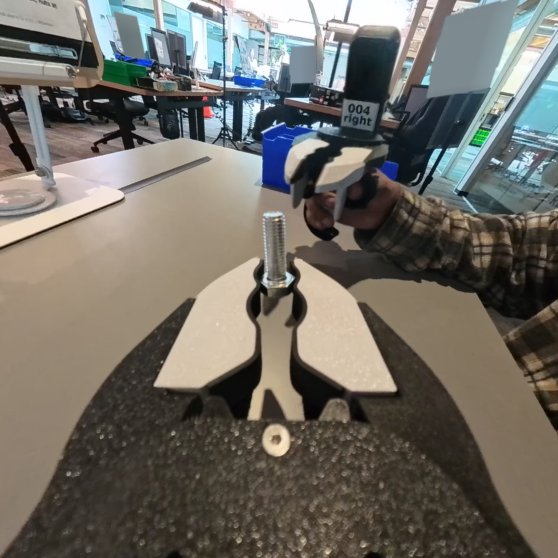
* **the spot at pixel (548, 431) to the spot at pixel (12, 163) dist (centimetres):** 336
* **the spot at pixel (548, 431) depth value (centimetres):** 20
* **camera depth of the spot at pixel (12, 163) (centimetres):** 205
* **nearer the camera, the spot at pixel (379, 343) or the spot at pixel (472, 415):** spot at pixel (379, 343)
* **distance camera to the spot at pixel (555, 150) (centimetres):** 266
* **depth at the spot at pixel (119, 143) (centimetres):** 292
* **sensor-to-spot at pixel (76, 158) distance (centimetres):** 232
